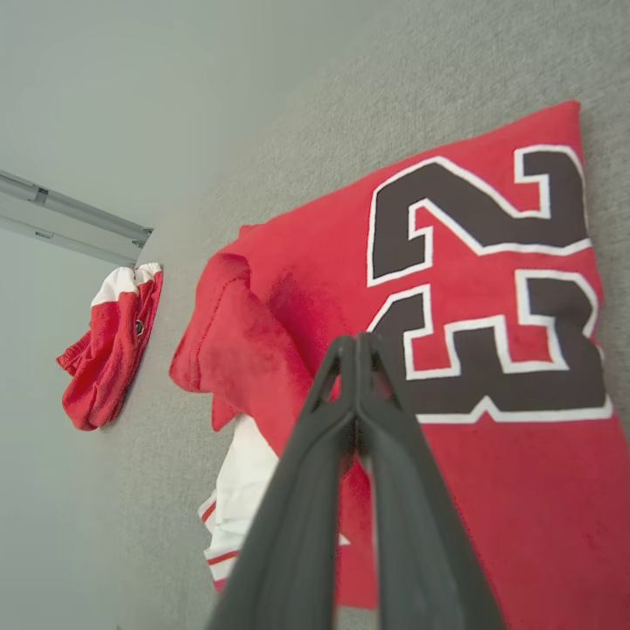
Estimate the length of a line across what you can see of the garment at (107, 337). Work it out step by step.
Actual size ≈ 18.4 cm
Edge pixels: (72, 421), (138, 267)
Apparent size = √((138 − 72)² + (421 − 267)²) = 168 px
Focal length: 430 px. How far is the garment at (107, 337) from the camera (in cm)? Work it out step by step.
Distance from the camera = focal length × actual size ÷ apparent size = 430 × 18.4 ÷ 168 = 47.1 cm
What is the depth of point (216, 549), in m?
0.23
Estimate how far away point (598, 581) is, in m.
0.11
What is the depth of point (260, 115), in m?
0.79
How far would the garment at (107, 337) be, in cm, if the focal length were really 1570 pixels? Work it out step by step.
Distance from the camera = focal length × actual size ÷ apparent size = 1570 × 18.4 ÷ 168 = 172.0 cm
